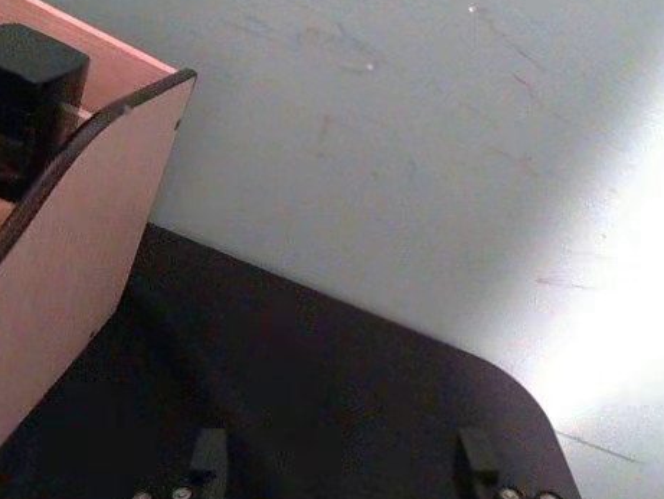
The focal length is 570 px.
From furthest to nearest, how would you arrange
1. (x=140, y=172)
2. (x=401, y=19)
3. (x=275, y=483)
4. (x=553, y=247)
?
(x=553, y=247)
(x=401, y=19)
(x=275, y=483)
(x=140, y=172)

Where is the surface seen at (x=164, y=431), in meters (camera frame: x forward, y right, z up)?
(0.253, -0.076, -0.083)

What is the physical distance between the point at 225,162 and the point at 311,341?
12.7 cm

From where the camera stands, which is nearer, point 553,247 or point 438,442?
point 438,442

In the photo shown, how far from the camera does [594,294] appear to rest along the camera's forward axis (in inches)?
16.04

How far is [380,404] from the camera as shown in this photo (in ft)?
1.11

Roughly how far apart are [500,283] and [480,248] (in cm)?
3.3

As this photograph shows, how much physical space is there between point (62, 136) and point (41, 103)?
0.03 m

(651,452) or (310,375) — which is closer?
(310,375)

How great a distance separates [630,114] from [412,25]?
14.2 centimetres

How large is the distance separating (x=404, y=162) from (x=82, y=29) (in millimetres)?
201

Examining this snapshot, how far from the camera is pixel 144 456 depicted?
0.24 metres

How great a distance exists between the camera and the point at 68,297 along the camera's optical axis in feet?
0.69

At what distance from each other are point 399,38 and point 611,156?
0.499 ft

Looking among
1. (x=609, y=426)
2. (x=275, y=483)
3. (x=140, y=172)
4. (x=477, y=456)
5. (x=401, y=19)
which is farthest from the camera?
(x=609, y=426)

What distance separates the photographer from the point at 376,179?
1.209ft

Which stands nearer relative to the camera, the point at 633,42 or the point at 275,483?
the point at 275,483

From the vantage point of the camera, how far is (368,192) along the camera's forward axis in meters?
0.37

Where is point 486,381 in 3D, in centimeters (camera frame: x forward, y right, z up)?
(40.5, 11.0, -9.4)

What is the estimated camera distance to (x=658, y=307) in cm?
41.2

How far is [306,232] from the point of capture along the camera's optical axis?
1.277ft

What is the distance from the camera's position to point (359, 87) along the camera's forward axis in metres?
0.34

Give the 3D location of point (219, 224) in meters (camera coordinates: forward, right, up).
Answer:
(0.388, -0.077, 0.017)
